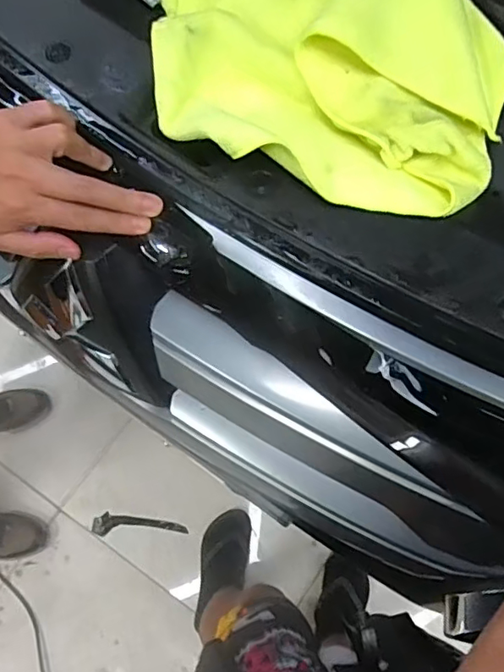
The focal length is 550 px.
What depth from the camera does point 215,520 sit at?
1.31m

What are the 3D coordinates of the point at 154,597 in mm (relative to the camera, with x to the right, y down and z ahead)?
(-229, 618, 1284)

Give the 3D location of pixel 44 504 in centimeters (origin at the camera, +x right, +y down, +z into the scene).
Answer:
(-51.0, 41.7, 138.1)

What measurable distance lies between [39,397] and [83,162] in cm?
112.4

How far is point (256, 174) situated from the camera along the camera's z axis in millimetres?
419

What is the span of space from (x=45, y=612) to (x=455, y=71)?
1.38 meters

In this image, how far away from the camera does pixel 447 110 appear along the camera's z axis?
1.353 ft

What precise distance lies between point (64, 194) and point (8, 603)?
1.23m

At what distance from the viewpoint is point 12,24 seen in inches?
18.66

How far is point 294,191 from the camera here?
409 millimetres

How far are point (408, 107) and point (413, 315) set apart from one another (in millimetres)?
156

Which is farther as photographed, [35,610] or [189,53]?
[35,610]

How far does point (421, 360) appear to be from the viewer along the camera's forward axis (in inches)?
14.95

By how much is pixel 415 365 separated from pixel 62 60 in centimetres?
36.5

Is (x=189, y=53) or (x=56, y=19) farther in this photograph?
(x=56, y=19)

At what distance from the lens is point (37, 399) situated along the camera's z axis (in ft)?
4.68

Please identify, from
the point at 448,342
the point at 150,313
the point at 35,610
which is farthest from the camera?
the point at 35,610

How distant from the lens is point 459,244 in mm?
383

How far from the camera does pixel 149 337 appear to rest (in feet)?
1.56

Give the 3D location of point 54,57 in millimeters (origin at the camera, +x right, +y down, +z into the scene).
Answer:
(-155, -220, 462)

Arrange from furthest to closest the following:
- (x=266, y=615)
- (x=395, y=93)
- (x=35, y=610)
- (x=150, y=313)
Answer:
(x=35, y=610) > (x=266, y=615) > (x=150, y=313) > (x=395, y=93)

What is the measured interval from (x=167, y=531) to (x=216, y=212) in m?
1.09

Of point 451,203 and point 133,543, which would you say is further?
point 133,543
